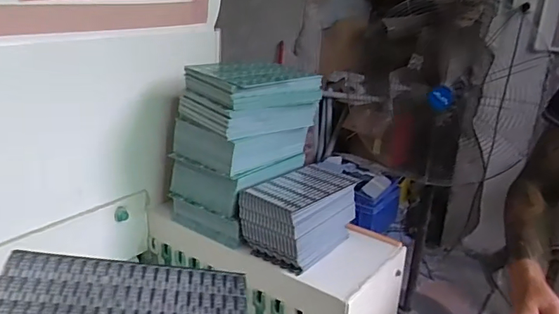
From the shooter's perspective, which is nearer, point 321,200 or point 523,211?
point 321,200

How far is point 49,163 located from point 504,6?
256.5cm

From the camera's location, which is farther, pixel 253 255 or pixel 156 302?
pixel 253 255

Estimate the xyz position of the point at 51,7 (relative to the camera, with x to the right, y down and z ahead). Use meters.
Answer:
(-0.307, -0.201, 0.659)

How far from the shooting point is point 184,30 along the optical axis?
825 mm

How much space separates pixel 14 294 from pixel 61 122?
0.340 m

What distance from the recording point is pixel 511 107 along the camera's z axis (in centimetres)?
254.7

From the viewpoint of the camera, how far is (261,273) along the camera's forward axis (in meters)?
0.744

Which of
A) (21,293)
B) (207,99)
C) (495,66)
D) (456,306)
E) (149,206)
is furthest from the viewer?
(495,66)

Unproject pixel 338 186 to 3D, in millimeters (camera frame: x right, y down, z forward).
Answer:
(93, 46, 766)

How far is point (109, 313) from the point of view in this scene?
42.2cm

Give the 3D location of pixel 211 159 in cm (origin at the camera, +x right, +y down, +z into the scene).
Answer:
(-10.6, 0.4, 75.8)

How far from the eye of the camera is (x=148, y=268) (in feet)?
1.544

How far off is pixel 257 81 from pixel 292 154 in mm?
175

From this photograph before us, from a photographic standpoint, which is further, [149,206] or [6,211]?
[149,206]

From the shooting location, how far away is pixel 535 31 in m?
2.468

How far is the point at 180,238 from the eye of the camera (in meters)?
0.850

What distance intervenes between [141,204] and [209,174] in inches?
6.97

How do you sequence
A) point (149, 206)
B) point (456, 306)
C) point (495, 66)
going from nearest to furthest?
1. point (149, 206)
2. point (456, 306)
3. point (495, 66)

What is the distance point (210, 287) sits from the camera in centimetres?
46.8

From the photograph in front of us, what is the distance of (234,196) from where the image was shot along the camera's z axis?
74.3cm

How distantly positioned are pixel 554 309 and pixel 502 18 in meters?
2.308

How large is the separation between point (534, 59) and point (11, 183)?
2410 mm
